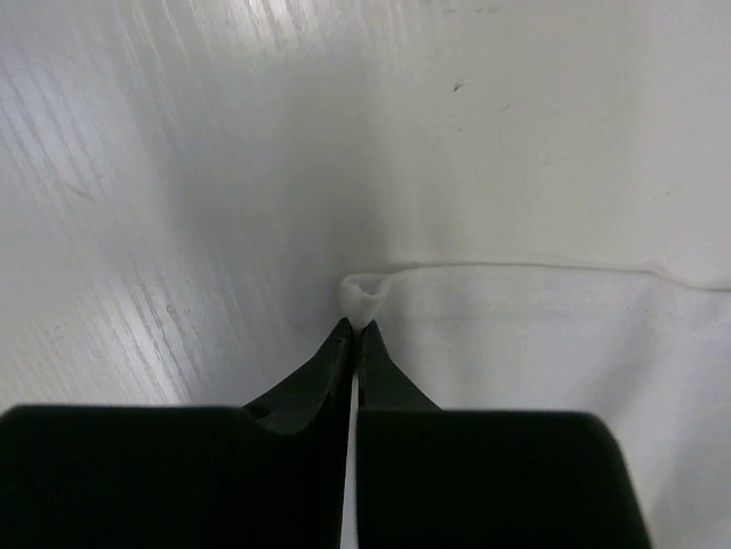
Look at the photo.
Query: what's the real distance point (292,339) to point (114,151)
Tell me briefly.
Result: approx 8 centimetres
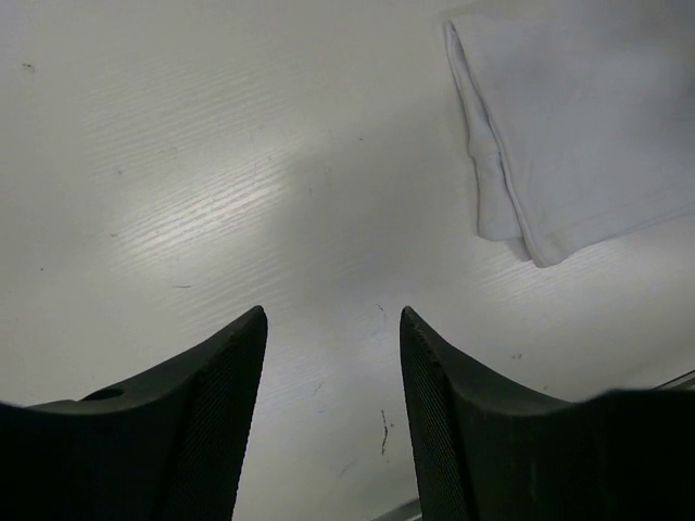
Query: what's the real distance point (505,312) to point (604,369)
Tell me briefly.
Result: approx 11 centimetres
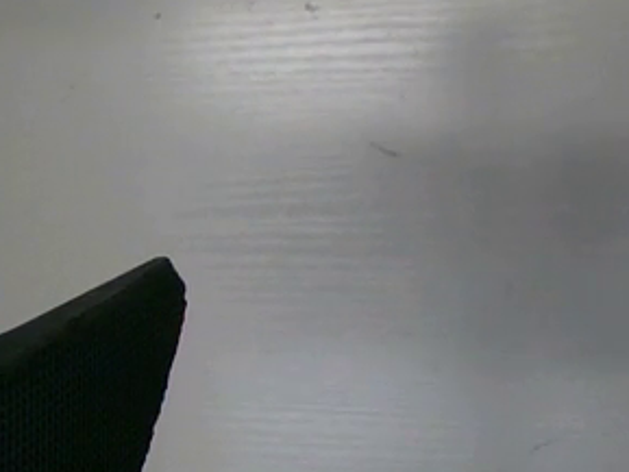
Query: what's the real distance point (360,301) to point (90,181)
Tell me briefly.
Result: approx 11 centimetres
